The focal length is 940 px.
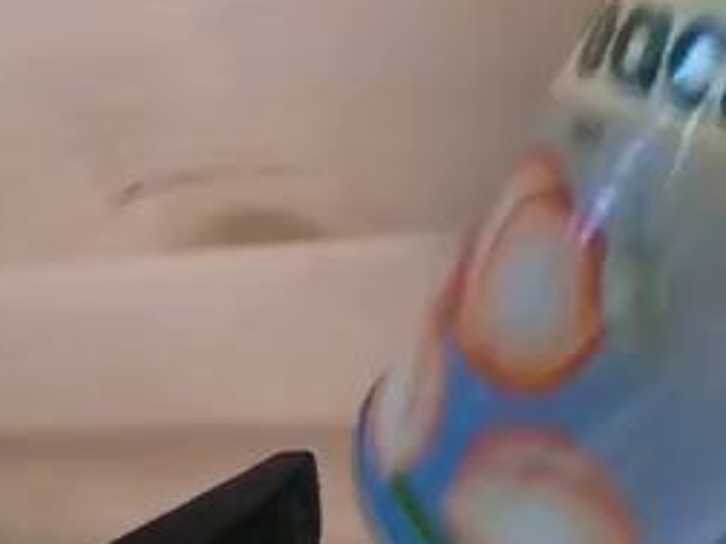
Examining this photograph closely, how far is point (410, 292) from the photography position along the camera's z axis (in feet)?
0.548

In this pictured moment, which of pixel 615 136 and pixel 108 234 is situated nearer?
pixel 615 136

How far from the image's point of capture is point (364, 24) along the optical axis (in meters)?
0.144

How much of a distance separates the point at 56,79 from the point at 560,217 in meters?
0.104

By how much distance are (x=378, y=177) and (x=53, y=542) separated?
13.8cm

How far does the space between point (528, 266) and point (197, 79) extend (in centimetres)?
8.0

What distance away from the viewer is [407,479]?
0.118m

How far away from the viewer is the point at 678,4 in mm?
82

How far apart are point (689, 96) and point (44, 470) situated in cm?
18.5

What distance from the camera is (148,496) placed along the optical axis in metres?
0.219

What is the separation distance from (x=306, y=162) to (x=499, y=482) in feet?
0.239

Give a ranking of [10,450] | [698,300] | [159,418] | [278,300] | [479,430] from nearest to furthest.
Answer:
[698,300] < [479,430] < [278,300] < [159,418] < [10,450]

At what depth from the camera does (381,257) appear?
16.5cm

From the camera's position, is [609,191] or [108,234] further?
[108,234]

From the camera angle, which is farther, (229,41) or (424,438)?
(229,41)

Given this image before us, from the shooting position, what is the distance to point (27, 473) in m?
0.227

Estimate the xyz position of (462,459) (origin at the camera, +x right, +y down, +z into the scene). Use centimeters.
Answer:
(1.2, 2.2, 10.9)

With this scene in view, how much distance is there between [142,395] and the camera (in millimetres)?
202

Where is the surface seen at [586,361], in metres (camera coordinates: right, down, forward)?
(0.023, 0.009, 0.094)

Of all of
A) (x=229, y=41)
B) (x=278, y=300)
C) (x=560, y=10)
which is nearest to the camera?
(x=560, y=10)

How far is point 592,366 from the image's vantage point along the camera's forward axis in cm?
9.4

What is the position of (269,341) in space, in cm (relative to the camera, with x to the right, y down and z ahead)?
(-1.7, 1.3, 18.3)
